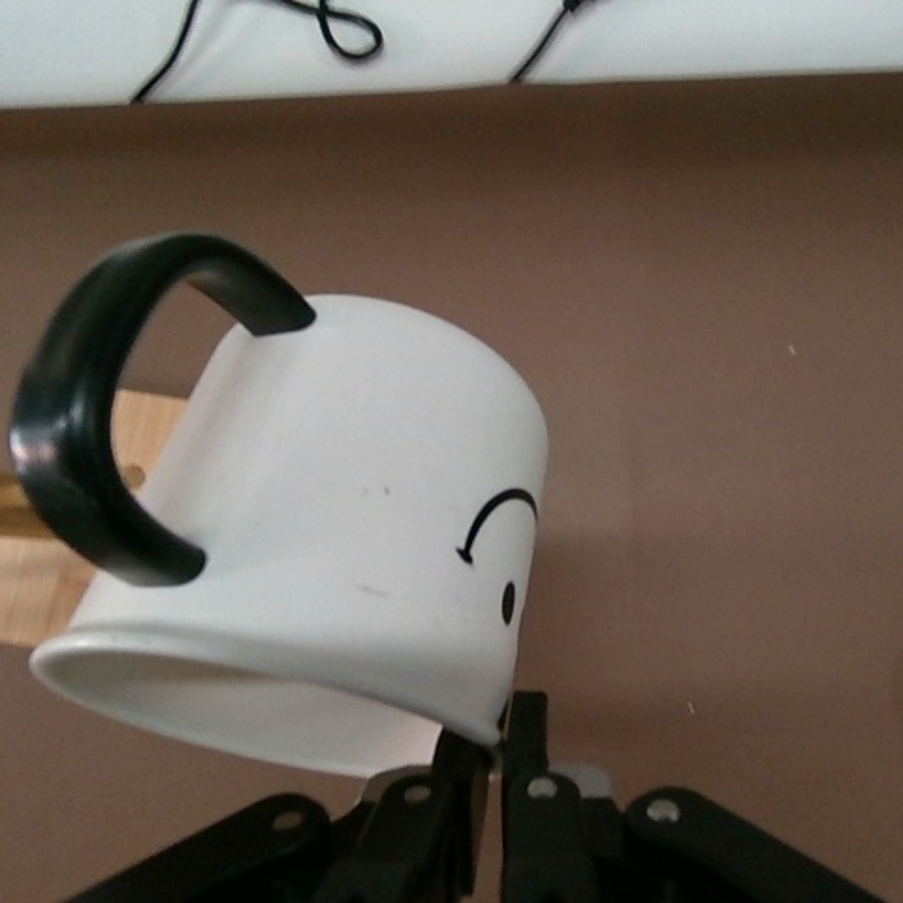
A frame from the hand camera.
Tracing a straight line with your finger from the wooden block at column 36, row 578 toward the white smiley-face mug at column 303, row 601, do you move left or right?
Right.
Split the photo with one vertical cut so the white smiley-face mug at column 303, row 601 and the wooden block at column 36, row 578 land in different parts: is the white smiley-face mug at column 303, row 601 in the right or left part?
Right.
